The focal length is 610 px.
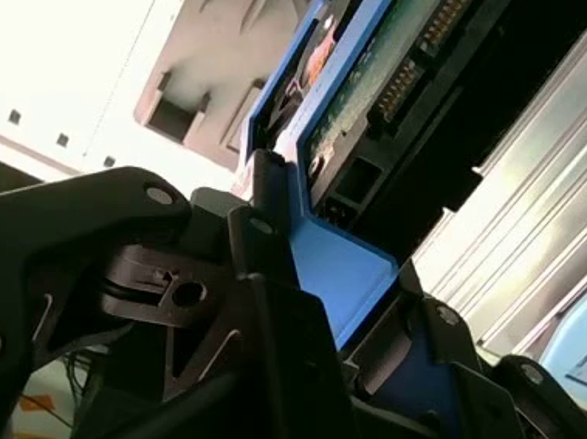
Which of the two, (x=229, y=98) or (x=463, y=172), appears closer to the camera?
(x=463, y=172)

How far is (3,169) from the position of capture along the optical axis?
1382 millimetres

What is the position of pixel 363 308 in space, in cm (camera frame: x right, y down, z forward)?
(1.6, 2.0, 13.9)

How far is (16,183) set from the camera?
1400 mm

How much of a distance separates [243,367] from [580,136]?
0.502 m

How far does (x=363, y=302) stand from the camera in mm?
139

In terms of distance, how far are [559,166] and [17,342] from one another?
52.9cm

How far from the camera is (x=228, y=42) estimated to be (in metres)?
0.456

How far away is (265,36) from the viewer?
45.6 centimetres

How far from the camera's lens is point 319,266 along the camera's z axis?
0.441 ft

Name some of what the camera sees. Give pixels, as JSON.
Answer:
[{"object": "disk", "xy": [403, 25]}]

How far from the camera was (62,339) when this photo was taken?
4.06 inches

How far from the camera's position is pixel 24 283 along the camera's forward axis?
0.081 meters

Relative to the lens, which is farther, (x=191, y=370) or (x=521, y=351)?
(x=521, y=351)

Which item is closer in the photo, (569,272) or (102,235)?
(102,235)

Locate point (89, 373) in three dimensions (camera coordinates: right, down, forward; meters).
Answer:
(-0.477, 0.359, 1.394)

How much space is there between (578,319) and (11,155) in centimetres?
51.1

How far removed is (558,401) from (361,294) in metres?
0.045
